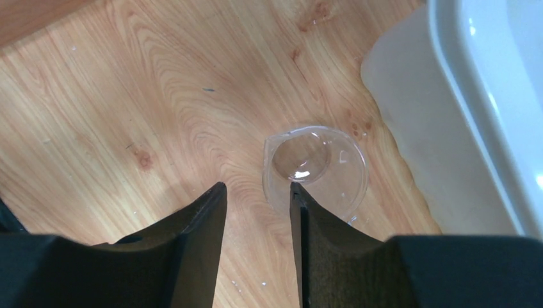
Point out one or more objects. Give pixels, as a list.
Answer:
- small clear beaker (317, 170)

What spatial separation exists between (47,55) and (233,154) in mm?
154

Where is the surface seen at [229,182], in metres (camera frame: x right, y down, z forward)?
(-0.031, 0.024, 0.220)

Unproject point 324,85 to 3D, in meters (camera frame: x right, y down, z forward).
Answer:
(0.042, -0.050, 0.208)

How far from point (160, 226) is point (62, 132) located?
0.181 meters

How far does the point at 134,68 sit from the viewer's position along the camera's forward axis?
203 mm

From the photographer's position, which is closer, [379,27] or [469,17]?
[469,17]

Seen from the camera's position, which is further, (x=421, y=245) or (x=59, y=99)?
(x=59, y=99)

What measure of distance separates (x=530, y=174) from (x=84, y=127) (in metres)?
0.253

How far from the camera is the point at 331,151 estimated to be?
0.712ft

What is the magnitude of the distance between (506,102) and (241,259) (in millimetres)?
210

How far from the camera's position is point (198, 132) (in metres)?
0.212

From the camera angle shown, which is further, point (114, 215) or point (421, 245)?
point (114, 215)

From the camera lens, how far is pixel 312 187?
222 mm

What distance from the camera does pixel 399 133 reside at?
183 mm

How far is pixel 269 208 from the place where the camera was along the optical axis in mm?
224

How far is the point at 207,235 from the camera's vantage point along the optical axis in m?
0.098

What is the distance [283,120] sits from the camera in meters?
0.212
